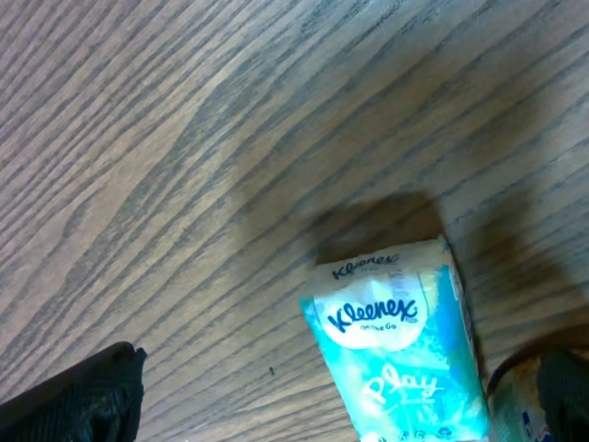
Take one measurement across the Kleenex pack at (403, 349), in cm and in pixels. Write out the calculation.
Physical size ≈ 5.0 cm
Opposite edges: (329, 366), (471, 335)
Size in the image = √((471 − 329)² + (366 − 335)²) = 145 px
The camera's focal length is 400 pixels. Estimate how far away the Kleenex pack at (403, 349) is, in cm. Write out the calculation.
Distance from the camera = focal length × physical size ÷ size in the image = 400 × 5.0 ÷ 145 = 13.8 cm
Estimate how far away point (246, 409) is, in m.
0.196
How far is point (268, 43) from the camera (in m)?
0.129
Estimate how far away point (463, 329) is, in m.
0.132
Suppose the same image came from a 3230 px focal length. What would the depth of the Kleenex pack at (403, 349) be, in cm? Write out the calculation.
Distance from the camera = focal length × physical size ÷ size in the image = 3230 × 5.0 ÷ 145 = 111.4 cm
